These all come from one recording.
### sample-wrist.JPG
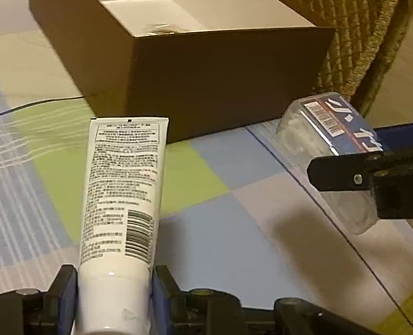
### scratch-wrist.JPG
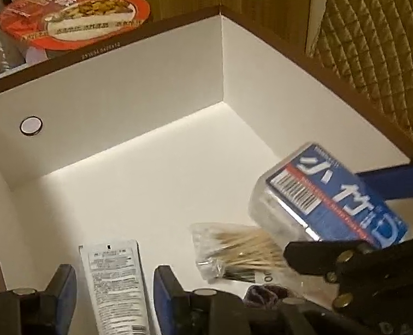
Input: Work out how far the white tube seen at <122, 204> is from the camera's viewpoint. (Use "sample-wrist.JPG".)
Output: 16.3 cm
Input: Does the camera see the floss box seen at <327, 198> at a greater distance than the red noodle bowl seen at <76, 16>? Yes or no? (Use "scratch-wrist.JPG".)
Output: no
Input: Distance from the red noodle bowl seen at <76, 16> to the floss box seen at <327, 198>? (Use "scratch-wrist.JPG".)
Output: 32.3 cm
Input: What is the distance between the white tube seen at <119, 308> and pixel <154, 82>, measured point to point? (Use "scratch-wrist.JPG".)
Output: 20.0 cm
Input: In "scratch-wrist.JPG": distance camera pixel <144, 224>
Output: 32.5 cm
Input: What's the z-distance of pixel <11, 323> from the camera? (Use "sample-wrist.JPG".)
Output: 7.7 cm
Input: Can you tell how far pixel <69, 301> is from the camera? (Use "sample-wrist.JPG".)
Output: 11.3 cm
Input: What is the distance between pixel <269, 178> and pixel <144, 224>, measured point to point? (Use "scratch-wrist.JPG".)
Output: 14.8 cm
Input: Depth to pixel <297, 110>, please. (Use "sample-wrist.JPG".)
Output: 23.3 cm
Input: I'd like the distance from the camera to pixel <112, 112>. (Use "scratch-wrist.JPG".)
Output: 35.3 cm
